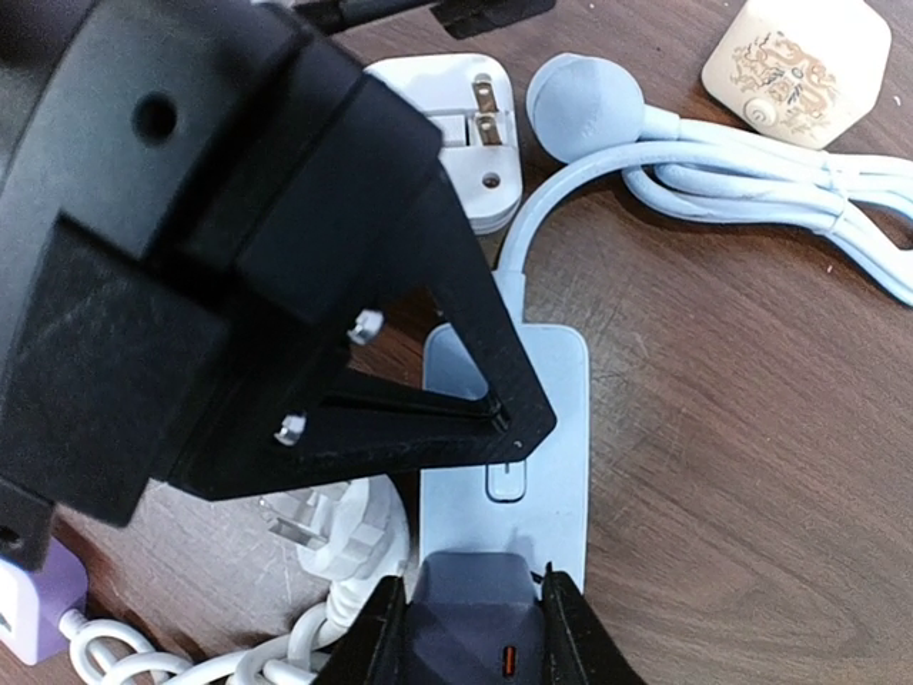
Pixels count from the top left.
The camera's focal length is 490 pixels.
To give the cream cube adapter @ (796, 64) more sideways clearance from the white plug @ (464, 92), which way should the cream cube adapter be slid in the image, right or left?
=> right
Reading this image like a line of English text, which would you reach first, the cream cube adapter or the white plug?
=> the white plug
